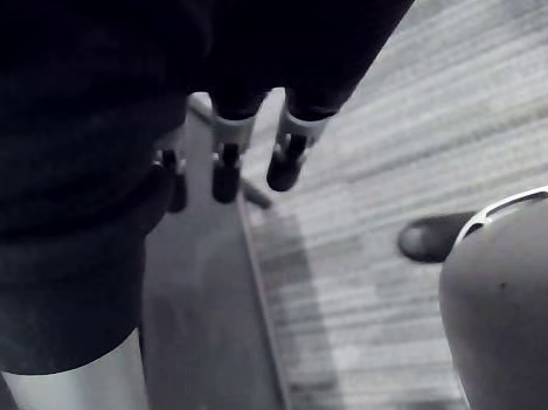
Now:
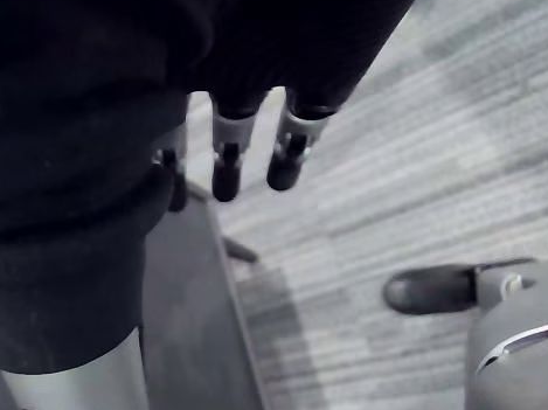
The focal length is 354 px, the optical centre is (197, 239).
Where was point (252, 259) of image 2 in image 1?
[266, 205]
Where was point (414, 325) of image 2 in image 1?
[425, 272]
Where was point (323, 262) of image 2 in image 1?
[337, 208]
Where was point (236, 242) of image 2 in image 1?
[251, 186]
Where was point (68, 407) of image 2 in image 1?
on the gripper
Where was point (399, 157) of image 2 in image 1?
[428, 98]
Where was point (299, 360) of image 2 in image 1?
[307, 306]
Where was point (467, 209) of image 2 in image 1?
[496, 155]
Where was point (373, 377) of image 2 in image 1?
[379, 323]
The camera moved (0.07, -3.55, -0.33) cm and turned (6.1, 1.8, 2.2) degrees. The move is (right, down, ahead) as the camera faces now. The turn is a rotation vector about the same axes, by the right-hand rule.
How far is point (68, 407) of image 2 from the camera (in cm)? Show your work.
In image 1: it moves with the camera, so can't triangulate
Depth ≈ 6.6 cm
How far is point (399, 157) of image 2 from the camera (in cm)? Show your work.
In image 1: (428, 98)
Lens distortion: small
With the camera's turn undone = (428, 98) rotated by (-6.1, -1.8, -2.2) degrees = (400, 134)
Shift in y = 134 − 157 = -23 px
Pixels from centre = 134 − 239 = -105 px
Depth = (focal length × move down − pixels from centre × move ahead) / shift = (354 × (-3.55) − (-105) × (-0.33)) / (-23) = (-1256.7 − 34.65) / (-23) = -1291.35 / (-23) = 56.1 cm
